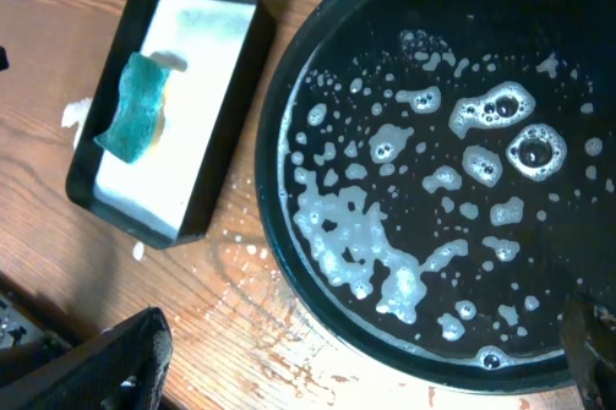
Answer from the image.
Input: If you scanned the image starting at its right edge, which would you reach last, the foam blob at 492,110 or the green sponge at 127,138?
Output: The green sponge
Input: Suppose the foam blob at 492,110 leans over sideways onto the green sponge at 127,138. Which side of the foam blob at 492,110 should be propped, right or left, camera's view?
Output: Left
